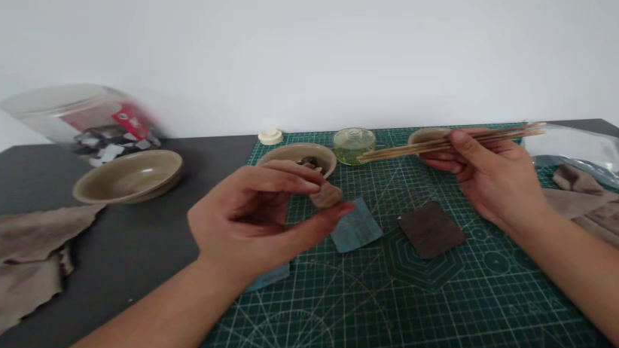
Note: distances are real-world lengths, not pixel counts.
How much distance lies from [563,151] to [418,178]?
9.53 inches

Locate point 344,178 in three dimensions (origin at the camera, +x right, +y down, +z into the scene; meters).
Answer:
(0.056, 0.010, 0.378)

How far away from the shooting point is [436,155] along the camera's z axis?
21.9cm

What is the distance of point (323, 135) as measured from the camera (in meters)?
0.469

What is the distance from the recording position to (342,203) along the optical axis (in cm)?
16.4

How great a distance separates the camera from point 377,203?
13.16 inches

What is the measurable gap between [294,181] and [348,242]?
0.184 meters

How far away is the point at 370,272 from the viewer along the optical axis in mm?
278

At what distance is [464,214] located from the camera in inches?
11.50

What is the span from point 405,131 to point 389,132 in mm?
33

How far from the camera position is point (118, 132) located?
48.8cm

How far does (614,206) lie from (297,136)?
516mm

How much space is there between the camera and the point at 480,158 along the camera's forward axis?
0.609ft

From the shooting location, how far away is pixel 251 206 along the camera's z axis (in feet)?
0.593

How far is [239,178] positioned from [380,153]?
0.439ft

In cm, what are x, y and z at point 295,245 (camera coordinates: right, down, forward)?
(-0.6, 5.8, 17.0)

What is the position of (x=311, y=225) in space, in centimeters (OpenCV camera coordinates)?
(0.3, 4.2, 16.6)

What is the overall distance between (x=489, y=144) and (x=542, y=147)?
23.0cm
